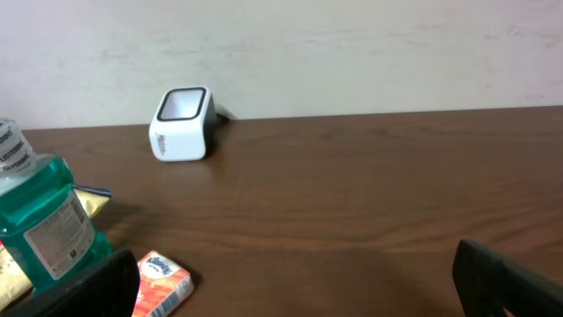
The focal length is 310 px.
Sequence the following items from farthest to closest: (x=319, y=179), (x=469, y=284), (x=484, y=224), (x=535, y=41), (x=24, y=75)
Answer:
(x=24, y=75)
(x=535, y=41)
(x=319, y=179)
(x=484, y=224)
(x=469, y=284)

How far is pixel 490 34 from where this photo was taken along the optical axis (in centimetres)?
48.8

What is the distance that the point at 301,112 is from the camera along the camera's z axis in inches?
23.58

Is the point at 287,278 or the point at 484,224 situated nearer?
the point at 287,278

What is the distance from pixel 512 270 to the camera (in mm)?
69

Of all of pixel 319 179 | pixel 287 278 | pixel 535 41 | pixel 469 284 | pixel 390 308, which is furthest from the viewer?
pixel 535 41

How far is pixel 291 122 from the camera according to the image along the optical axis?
1.932 ft

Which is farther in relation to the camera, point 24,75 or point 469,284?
point 24,75

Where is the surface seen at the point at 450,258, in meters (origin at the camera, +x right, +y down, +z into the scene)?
(0.161, 0.095, 0.292)

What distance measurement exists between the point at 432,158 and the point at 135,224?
1.328 ft

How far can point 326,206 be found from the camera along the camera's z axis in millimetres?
375

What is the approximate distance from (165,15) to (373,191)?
45.3 cm

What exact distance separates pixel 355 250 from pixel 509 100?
0.442 metres

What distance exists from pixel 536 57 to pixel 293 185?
1.492 ft

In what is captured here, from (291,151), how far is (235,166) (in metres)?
0.090

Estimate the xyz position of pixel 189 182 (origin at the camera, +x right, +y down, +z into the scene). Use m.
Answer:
(-0.132, 0.035, 0.452)

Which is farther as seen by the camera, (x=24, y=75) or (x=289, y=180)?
(x=24, y=75)

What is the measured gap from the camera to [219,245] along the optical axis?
0.340m

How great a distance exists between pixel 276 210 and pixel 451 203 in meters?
0.206

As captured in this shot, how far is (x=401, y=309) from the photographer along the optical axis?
0.835ft

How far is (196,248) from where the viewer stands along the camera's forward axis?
0.340 meters

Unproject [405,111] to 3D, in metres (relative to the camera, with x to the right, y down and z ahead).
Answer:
(0.229, -0.087, 0.572)

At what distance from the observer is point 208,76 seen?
586mm
